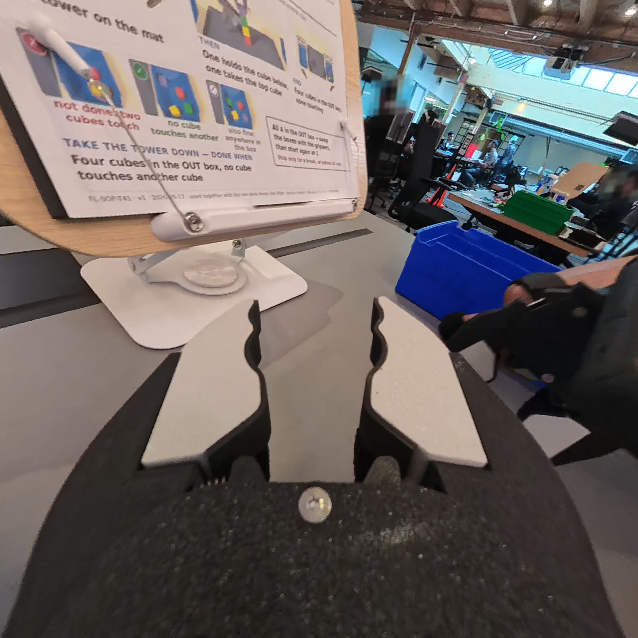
Prompt: In the actual world, the instruction sheet at (179, 103) is how far from the point at (607, 315)? Round it.
Response: 10 in.

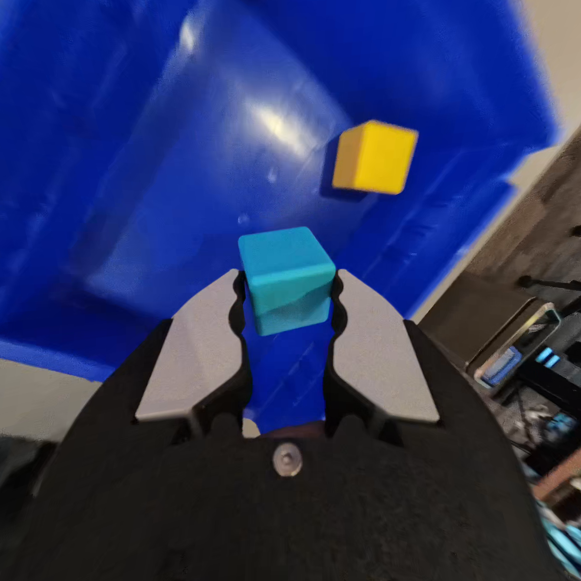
Prompt: In the actual world, the point at (41, 221) is how far from the point at (42, 397)? Round it.
Response: 7 in.

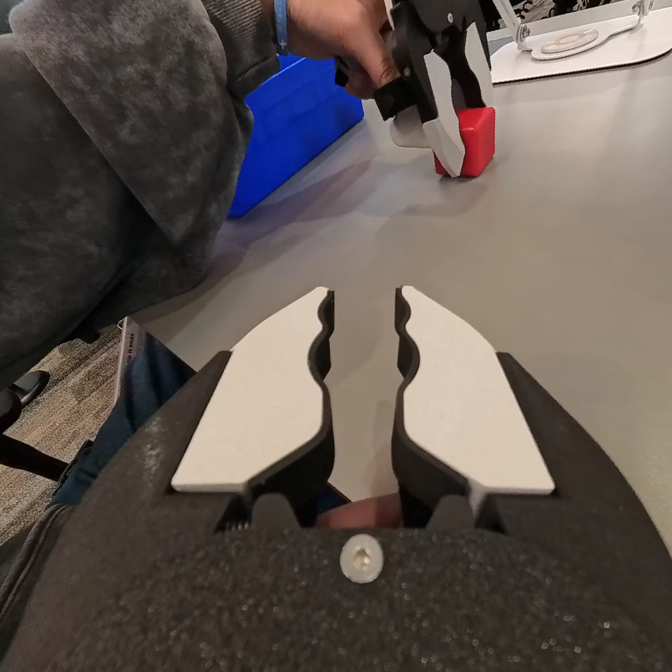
Prompt: In the actual world, the point at (484, 592) is how far from the grey table at (603, 243)? Round it.
Response: 9 in.

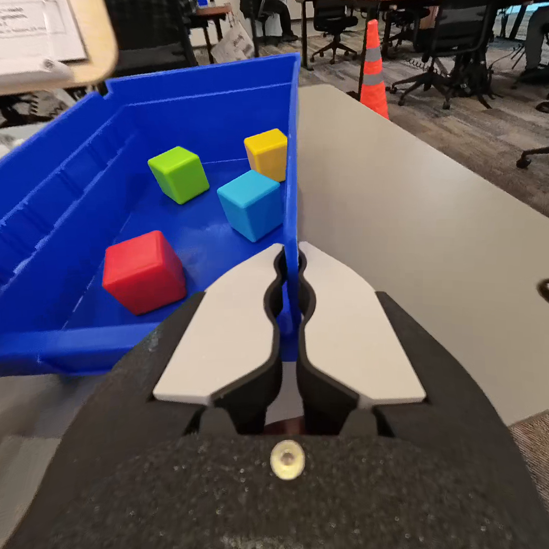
Prompt: In the actual world, the point at (330, 218) is how far from the point at (328, 57)? Round it.
Response: 201 in.

